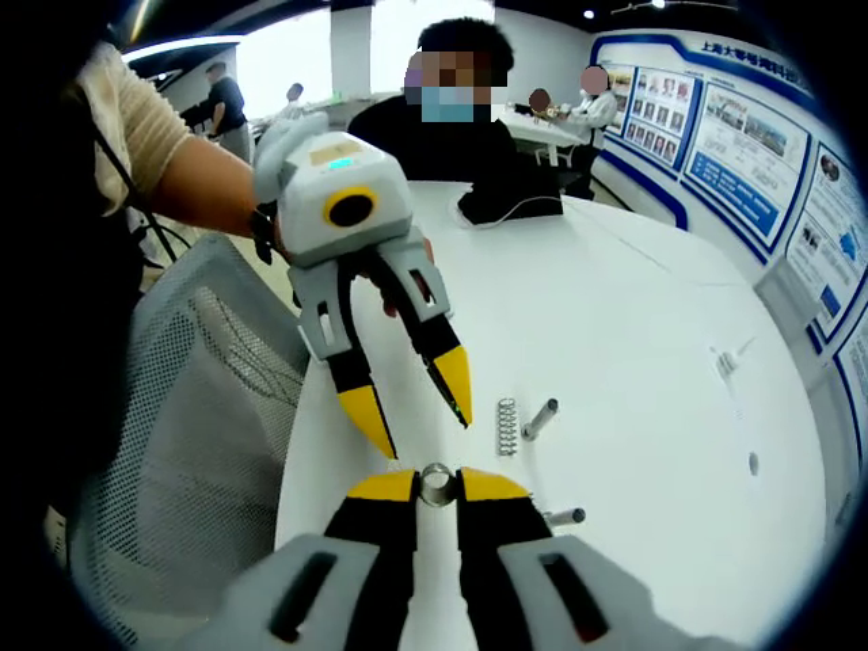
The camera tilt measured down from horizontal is 49 deg.
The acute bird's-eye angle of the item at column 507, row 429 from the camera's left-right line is 85 deg.
